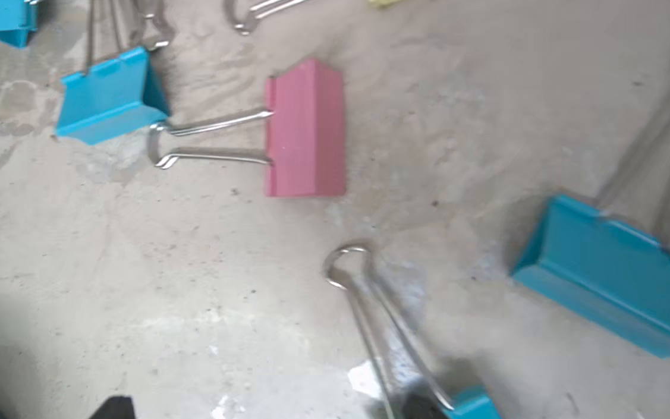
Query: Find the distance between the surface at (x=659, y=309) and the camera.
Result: 14.2 centimeters or so.
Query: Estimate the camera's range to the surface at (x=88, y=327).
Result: Around 19.7 centimeters.
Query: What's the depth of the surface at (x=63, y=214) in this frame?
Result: 20.1 centimeters.
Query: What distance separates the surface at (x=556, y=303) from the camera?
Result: Estimated at 16.7 centimeters.
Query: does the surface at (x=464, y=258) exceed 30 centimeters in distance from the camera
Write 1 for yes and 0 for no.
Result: 0
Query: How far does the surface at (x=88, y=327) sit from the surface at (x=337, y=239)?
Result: Around 14.1 centimeters.
